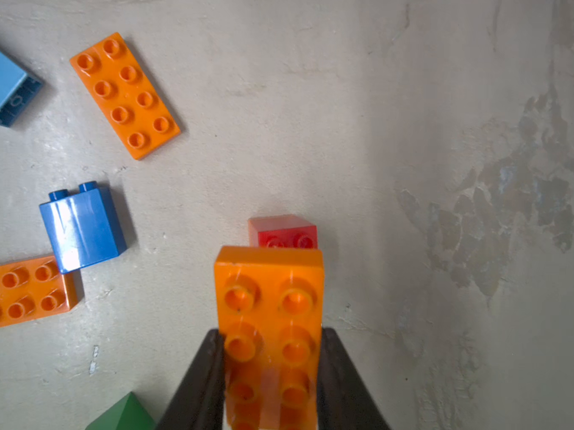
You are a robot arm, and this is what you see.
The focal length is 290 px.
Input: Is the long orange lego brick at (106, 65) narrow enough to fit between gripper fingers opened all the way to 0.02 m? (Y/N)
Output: N
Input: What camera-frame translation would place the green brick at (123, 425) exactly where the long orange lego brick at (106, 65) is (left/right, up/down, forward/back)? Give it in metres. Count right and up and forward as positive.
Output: [-0.013, 0.191, 0.007]
